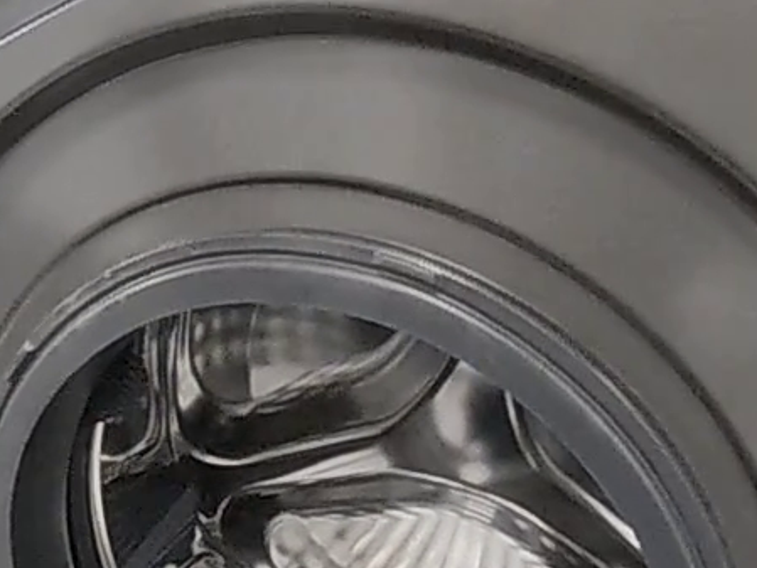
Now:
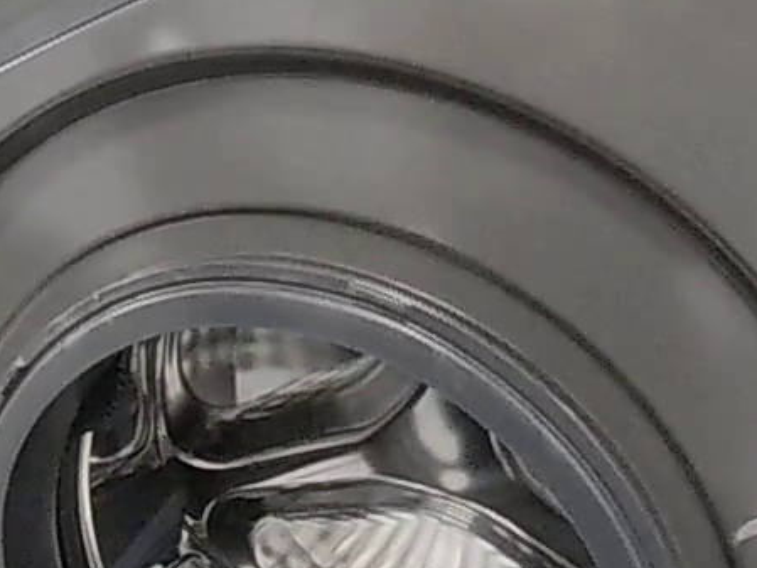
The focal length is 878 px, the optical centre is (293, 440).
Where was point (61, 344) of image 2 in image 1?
[71, 326]
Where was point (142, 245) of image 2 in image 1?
[155, 220]
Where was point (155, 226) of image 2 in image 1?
[169, 200]
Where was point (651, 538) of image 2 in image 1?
[697, 518]
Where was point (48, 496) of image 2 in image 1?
[57, 488]
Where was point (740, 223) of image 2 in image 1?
out of view
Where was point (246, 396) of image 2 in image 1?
[260, 391]
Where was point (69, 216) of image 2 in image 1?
[78, 193]
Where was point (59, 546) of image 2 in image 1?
[69, 541]
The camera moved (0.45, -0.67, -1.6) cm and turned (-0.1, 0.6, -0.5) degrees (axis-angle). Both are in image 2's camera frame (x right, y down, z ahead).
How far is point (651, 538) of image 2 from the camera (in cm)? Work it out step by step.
Same point in image 1: (697, 518)
Lens distortion: too large to triangulate
Estimated depth ≈ 26.9 cm
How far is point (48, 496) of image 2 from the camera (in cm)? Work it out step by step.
Same point in image 1: (57, 488)
Lens distortion: small
With the camera's turn undone = (57, 488) rotated by (0.1, -0.6, 0.5) degrees = (47, 484)
Parallax in y = 484 − 496 = -12 px
Pixels from centre = 484 − 440 = 44 px
Depth = (focal length × move down − pixels from centre × move ahead) / parallax = (878 × (-0.67) − 44 × (-1.6)) / (-12) = (-588.26 − (-70.4)) / (-12) = -517.86 / (-12) = 43.2 cm
